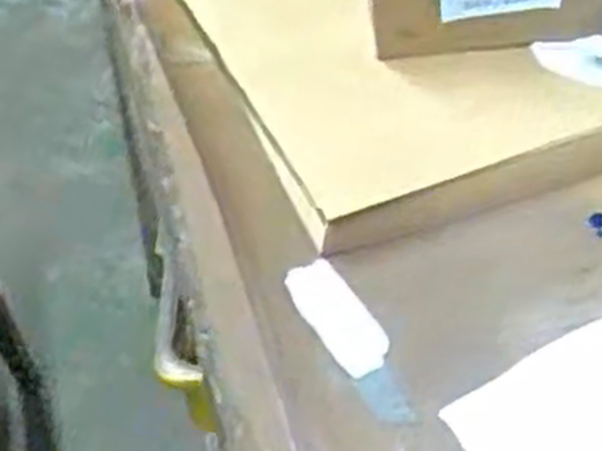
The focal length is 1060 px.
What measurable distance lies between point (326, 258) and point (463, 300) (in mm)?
77

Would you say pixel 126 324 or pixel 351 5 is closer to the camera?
pixel 351 5

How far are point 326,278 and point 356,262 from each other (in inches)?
0.80

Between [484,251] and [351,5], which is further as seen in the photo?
[351,5]

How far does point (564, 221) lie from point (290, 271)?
150 millimetres

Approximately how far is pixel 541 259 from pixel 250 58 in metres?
0.241

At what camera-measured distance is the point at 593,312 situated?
51.6 centimetres

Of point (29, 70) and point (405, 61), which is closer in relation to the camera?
point (405, 61)

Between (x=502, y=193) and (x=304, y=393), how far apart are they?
16.5 cm

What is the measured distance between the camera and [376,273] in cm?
55.5

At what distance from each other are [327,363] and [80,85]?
1.396 metres

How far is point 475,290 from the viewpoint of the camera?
541 mm

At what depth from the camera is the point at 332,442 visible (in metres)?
0.476

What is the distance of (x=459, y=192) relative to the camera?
575 mm

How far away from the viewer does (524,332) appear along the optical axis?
1.679ft

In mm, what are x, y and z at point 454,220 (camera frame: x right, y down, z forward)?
(83, -3, 570)

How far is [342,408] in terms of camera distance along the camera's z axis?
0.491 meters

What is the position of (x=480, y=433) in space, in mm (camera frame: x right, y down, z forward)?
(82, 95, 483)

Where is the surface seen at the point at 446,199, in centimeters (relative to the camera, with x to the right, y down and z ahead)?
(7.9, -1.4, 57.4)

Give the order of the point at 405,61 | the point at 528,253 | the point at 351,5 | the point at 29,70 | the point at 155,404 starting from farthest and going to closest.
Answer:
the point at 29,70, the point at 155,404, the point at 351,5, the point at 405,61, the point at 528,253

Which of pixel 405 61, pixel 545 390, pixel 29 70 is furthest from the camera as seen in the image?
pixel 29 70

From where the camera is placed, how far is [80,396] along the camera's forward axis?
5.049ft

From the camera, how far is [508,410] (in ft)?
1.608
